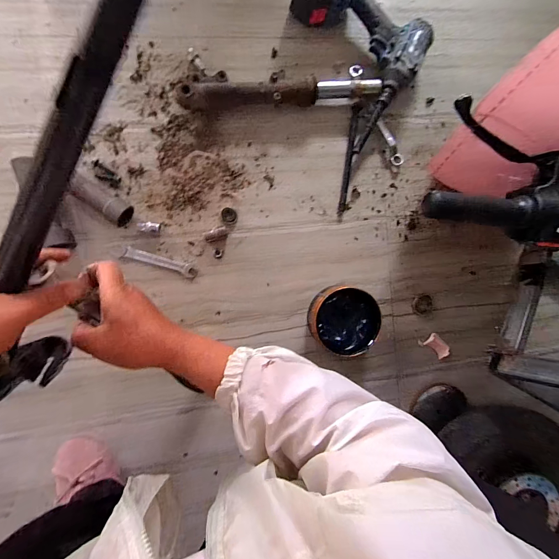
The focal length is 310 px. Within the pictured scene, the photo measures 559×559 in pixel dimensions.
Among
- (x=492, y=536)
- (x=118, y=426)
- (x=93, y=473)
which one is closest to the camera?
(x=492, y=536)

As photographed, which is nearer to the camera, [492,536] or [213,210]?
[492,536]

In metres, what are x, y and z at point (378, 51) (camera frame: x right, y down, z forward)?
(0.176, -0.408, 0.556)

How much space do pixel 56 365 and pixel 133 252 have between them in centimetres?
22.8

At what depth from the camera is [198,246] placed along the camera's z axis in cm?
55.9

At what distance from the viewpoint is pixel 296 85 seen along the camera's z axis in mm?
534

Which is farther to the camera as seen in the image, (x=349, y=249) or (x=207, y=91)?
(x=349, y=249)

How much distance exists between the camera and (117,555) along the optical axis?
0.222 metres

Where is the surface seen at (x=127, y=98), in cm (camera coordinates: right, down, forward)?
(-25.8, -30.7, 53.0)

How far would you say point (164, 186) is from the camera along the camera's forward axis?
0.546 m

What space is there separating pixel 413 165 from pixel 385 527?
59.5 centimetres

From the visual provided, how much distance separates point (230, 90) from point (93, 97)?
0.378 meters

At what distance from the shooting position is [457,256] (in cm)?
65.9

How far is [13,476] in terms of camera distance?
0.573m

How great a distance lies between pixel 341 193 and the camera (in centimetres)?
59.1

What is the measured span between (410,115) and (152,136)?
1.578 feet

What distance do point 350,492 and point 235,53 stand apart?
26.03 inches

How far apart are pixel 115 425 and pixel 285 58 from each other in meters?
0.734

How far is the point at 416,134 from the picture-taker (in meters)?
0.611

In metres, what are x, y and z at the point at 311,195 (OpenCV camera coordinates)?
(0.061, -0.157, 0.585)

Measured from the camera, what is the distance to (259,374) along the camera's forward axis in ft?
1.032

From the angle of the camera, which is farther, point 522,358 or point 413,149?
point 413,149

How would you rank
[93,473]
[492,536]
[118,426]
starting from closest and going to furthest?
[492,536] → [93,473] → [118,426]
